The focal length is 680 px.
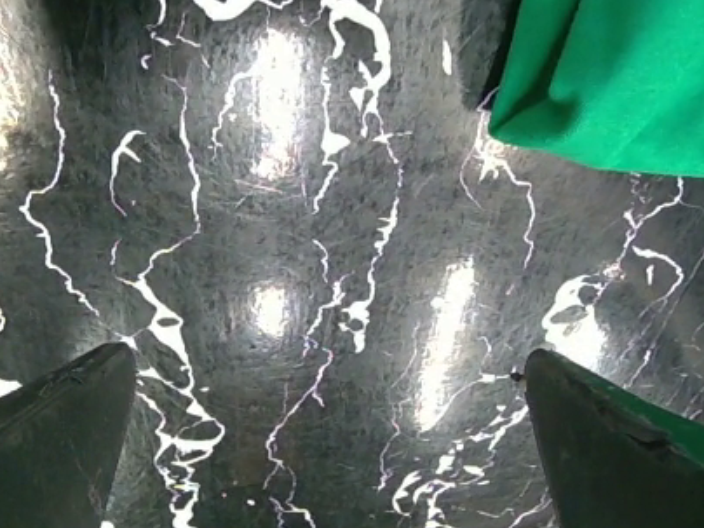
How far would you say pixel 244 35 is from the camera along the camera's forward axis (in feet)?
0.560

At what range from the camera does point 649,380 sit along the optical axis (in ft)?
1.073

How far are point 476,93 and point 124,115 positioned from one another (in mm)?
99

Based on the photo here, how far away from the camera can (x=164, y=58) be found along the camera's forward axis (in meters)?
0.169

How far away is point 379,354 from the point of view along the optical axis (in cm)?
26.3

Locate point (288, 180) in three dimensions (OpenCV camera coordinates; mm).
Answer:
(-19, -25, 202)

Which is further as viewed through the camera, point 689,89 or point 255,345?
point 255,345

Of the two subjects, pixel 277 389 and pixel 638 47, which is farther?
pixel 277 389

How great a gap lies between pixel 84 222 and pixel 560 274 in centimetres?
17.1

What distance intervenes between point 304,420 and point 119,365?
149 mm

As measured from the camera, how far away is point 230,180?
0.645ft

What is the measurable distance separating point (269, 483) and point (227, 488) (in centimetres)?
1.8

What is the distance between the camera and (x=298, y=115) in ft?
0.620

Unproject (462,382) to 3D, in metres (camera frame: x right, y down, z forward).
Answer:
(0.047, 0.050, 0.288)

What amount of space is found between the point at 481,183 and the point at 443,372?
0.092m

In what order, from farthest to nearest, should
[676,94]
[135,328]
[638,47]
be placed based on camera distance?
[135,328] > [676,94] > [638,47]

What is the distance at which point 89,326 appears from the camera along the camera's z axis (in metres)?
0.218

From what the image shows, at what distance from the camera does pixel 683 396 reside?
0.346 m

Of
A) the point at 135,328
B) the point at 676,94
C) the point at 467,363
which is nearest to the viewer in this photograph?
the point at 676,94

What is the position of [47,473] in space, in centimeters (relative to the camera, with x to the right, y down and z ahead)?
(-4.8, 3.3, 10.5)

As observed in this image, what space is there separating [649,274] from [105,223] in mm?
207

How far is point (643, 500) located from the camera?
3.70 inches

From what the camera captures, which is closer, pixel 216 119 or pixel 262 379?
pixel 216 119
